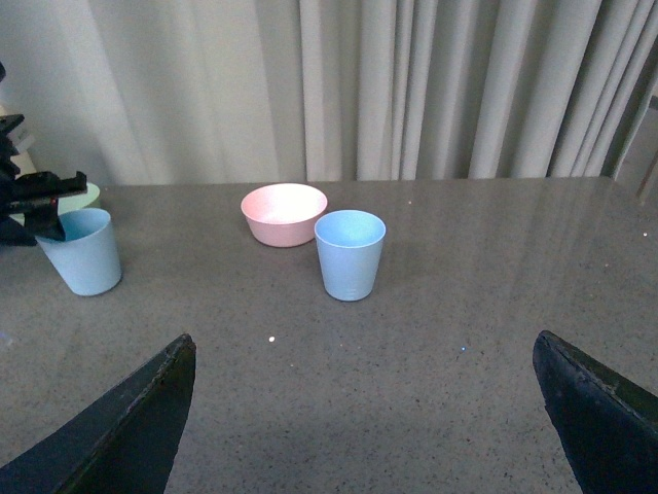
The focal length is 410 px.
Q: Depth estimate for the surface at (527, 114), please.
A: Roughly 69.0cm.
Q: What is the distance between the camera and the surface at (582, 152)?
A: Roughly 71.6cm.
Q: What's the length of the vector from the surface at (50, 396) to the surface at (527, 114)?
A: 76.2cm or so.
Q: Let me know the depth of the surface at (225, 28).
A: Its depth is about 60.2cm.
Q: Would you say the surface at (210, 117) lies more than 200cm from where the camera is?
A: no
